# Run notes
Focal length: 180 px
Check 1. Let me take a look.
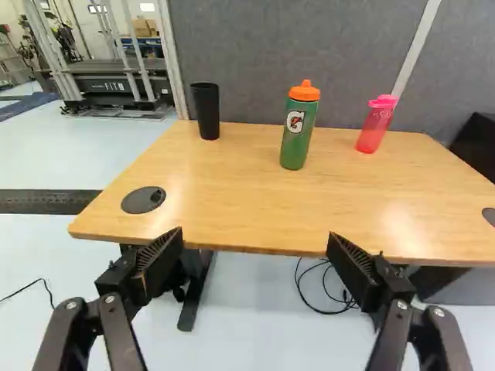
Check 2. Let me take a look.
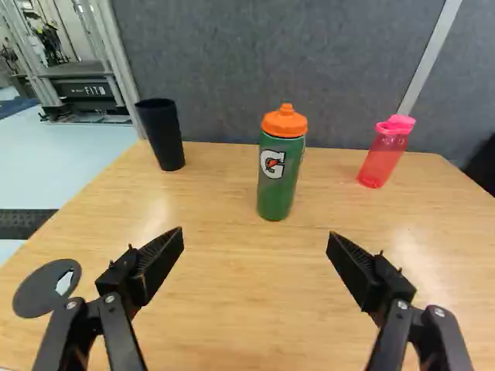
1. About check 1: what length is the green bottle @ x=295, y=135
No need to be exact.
Somewhere around 8 in.
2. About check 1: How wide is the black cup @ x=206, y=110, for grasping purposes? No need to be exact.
I'd say 3 in.
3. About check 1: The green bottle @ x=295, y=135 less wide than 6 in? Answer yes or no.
yes
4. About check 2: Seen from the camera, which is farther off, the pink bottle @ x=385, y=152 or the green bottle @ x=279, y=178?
Farther: the pink bottle
